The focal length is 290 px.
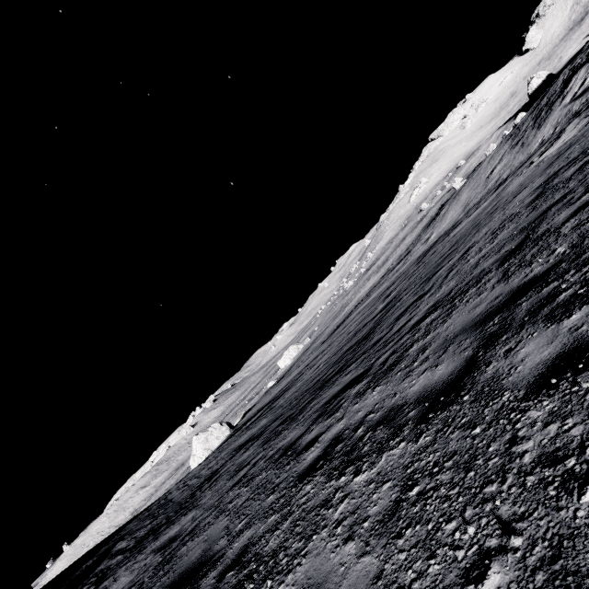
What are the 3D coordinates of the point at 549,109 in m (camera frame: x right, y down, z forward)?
(19.12, -13.81, 22.05)

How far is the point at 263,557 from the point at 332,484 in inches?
37.9

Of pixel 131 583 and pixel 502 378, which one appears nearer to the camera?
pixel 502 378

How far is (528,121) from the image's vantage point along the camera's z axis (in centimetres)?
2561

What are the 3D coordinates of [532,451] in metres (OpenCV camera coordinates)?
(1.32, 0.87, 1.64)

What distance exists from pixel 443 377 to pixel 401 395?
2.25 feet

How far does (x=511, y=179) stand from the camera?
17.3m

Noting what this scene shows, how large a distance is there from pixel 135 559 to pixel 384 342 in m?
9.19

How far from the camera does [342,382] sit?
755 centimetres

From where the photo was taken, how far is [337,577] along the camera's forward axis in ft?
6.43

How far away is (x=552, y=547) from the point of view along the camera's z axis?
1.19m

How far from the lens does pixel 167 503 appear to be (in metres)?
13.9

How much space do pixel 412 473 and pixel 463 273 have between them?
6375 millimetres

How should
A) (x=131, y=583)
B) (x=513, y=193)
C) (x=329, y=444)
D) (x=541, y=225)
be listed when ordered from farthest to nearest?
1. (x=513, y=193)
2. (x=131, y=583)
3. (x=541, y=225)
4. (x=329, y=444)

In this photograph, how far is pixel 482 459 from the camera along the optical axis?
186 cm

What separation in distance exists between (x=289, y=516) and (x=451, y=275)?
23.8 feet

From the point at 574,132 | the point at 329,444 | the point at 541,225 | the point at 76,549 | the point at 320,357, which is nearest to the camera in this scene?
the point at 329,444

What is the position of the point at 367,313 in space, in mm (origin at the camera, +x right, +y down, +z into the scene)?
(5074, 1308, 20422)

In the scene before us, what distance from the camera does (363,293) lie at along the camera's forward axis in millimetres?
48750

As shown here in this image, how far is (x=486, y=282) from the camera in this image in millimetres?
5219

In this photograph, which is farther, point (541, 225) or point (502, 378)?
point (541, 225)

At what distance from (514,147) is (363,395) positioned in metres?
29.6

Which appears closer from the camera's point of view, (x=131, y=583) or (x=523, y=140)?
(x=131, y=583)
